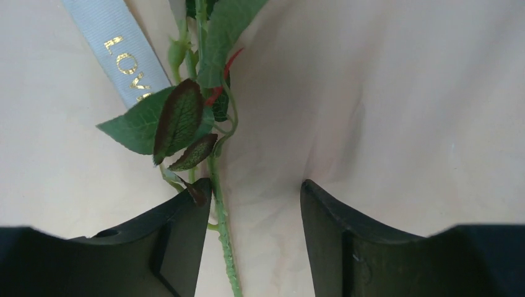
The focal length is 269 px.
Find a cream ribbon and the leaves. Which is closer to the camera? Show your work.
Cream ribbon: at (124, 55), depth ≈ 12.0 cm
Leaves: at (173, 120), depth ≈ 8.8 cm
Compare the depths: 8.8 < 12.0
Answer: leaves
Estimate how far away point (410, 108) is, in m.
0.129
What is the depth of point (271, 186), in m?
0.148
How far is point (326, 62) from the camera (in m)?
0.120
